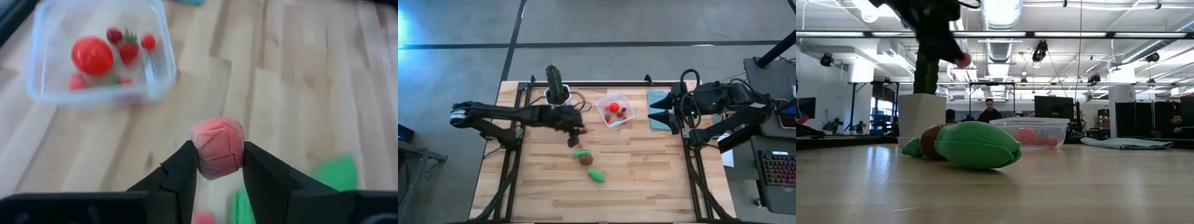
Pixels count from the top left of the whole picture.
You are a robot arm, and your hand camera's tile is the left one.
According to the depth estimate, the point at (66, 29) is 36.5 centimeters from the camera.
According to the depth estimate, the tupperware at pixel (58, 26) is 36.5 centimeters from the camera.
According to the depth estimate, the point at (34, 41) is 33.9 centimeters from the camera.
